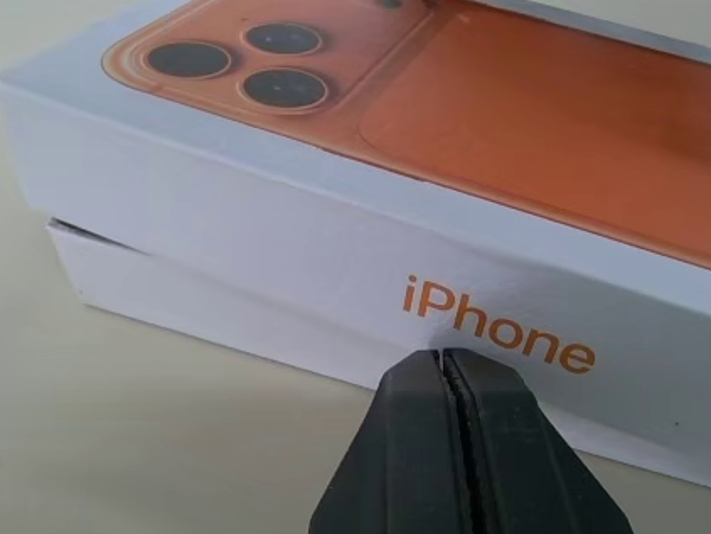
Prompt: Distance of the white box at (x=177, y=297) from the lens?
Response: 121 millimetres

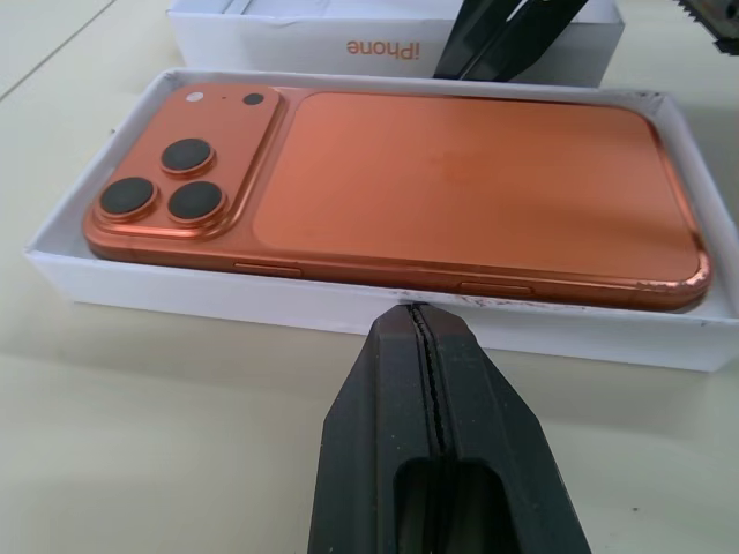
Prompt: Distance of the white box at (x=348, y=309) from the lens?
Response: 105 millimetres

